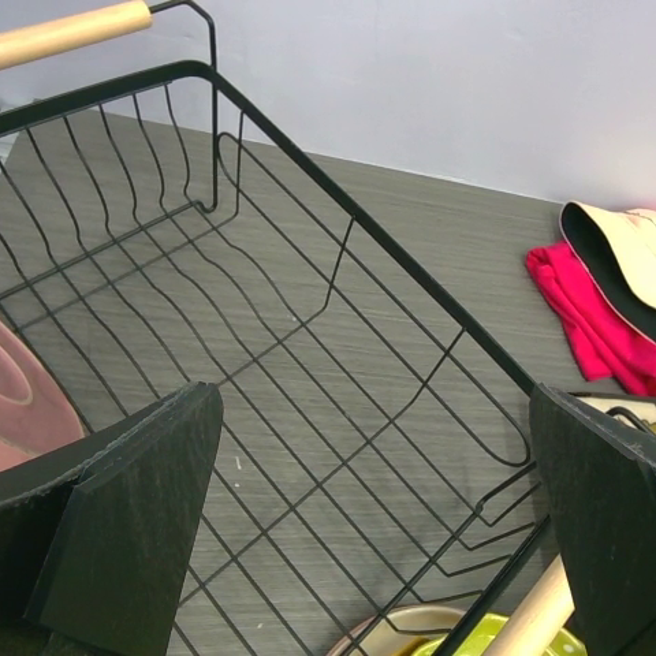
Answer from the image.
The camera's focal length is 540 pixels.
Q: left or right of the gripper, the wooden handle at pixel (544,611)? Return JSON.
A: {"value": "right"}
